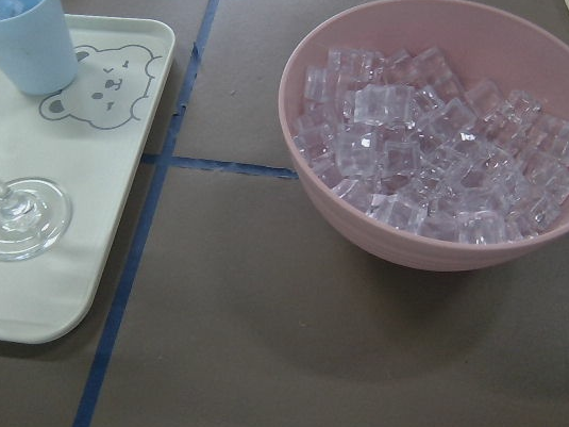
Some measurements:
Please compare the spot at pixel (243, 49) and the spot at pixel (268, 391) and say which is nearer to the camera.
The spot at pixel (268, 391).
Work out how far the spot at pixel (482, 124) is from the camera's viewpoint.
Approx. 35.1 centimetres.
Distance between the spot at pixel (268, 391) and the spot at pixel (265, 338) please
Approx. 3.3 centimetres.
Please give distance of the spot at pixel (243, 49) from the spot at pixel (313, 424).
Approx. 33.2 centimetres.
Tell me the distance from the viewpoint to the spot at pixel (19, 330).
Approx. 32.0 centimetres.
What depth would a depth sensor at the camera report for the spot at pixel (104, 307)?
Approx. 33.2 centimetres.
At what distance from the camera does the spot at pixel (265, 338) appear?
Approx. 32.1 centimetres.
